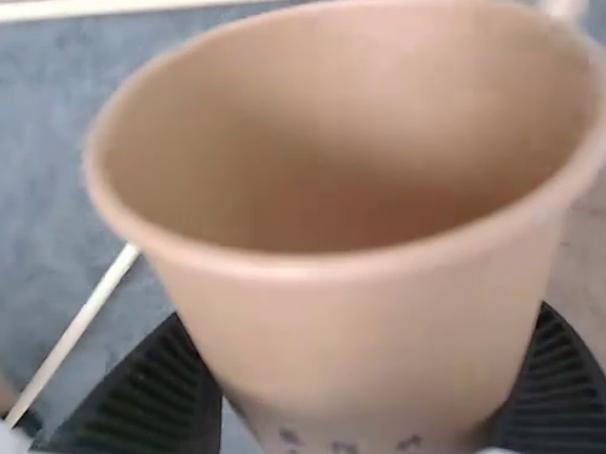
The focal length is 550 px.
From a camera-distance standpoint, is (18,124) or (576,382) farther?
(18,124)

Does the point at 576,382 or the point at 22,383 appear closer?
the point at 576,382

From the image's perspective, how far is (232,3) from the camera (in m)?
0.182

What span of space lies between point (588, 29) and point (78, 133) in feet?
0.629

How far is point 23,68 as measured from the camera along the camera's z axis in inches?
7.16

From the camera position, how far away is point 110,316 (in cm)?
22.2

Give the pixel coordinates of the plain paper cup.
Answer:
(356, 221)

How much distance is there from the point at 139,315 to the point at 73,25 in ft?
0.366

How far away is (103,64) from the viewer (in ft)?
0.606

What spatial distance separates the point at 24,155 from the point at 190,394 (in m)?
0.136

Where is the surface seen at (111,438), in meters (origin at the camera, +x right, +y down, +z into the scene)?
(-0.028, 0.031, 0.084)

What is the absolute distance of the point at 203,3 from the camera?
18.1 centimetres

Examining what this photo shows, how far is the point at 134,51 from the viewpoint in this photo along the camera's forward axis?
7.27 inches

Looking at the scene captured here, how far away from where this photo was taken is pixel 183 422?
3.52 inches

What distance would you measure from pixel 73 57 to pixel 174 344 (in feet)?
0.405

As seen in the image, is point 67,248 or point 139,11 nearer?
point 139,11

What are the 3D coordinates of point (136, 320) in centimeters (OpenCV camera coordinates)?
(-6.7, 3.8, 22.5)

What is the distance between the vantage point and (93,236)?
0.682ft
